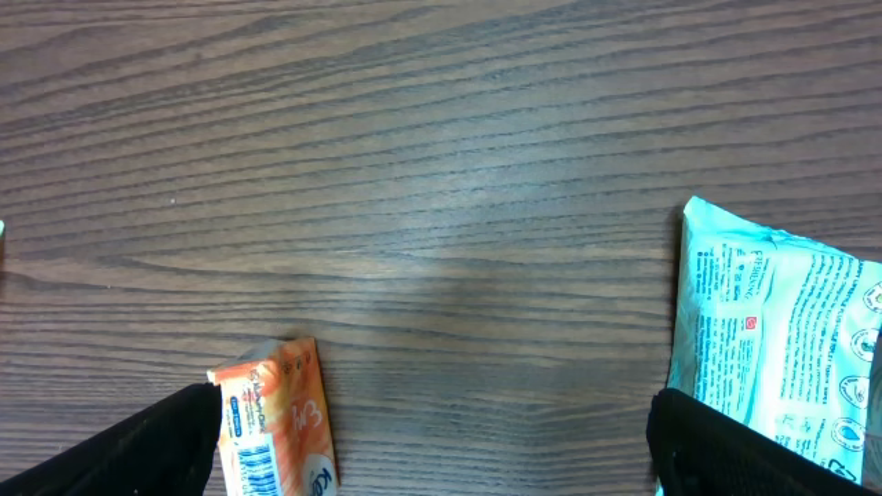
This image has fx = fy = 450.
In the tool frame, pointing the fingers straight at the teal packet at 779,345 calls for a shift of 13.6 centimetres to the right and 3.8 centimetres down.
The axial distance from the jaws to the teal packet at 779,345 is 7.4 centimetres.
